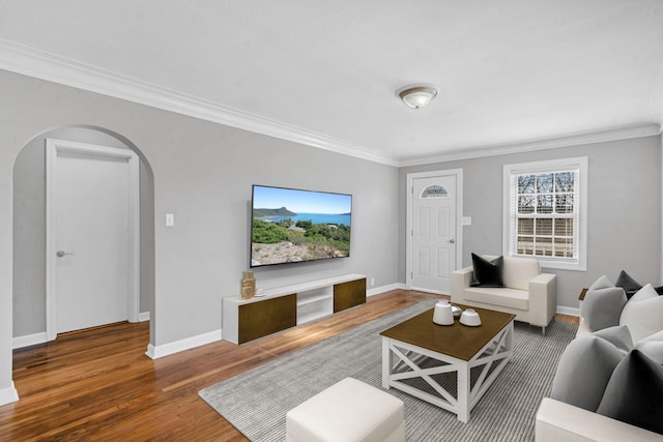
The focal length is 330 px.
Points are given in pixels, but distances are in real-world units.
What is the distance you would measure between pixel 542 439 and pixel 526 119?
11.3 ft

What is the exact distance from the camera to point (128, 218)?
4039 mm

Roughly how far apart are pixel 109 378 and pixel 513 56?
3.90 m

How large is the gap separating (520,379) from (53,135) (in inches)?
196

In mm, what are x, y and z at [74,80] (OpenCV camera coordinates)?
(-1982, -1085, 2529)

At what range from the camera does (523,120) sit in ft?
12.3

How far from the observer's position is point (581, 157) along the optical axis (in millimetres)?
4359

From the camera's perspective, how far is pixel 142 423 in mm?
2045

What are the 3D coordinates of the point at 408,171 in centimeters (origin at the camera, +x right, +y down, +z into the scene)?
(141, -91, 600)

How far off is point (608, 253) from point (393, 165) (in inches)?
131

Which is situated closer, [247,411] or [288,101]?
[247,411]

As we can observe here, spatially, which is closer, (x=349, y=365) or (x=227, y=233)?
(x=349, y=365)

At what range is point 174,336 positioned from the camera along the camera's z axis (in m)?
3.12

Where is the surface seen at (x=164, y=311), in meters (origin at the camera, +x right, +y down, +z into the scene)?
(-1.55, 0.84, 3.05)

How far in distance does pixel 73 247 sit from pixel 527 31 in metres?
4.65

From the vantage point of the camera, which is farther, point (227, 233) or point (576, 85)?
point (227, 233)

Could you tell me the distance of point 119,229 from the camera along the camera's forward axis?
3996 millimetres

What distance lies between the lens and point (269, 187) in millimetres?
3775

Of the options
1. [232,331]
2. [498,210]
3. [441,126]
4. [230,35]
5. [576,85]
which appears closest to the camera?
[230,35]

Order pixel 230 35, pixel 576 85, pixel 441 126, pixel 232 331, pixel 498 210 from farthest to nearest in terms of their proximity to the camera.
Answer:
pixel 498 210
pixel 441 126
pixel 232 331
pixel 576 85
pixel 230 35

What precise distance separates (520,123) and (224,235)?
11.9 ft

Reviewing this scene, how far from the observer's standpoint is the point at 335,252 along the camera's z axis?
4.72 metres

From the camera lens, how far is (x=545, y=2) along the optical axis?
5.73 feet
